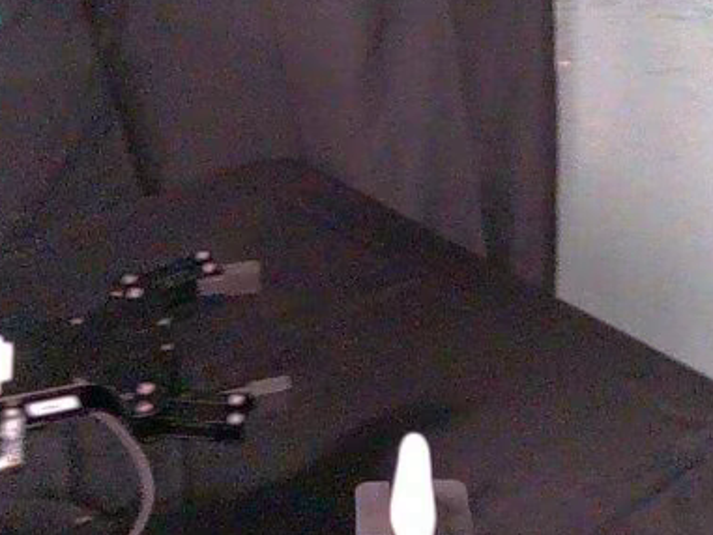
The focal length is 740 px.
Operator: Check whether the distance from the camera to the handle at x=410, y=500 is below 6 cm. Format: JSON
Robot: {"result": false}
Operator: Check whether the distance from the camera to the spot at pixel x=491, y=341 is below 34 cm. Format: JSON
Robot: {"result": false}
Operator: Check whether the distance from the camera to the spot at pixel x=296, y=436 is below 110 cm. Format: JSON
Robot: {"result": true}
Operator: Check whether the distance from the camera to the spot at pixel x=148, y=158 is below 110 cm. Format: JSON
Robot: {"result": true}
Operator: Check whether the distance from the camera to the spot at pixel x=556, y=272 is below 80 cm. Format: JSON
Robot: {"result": false}
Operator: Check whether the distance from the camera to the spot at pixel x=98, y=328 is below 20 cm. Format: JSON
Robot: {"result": false}
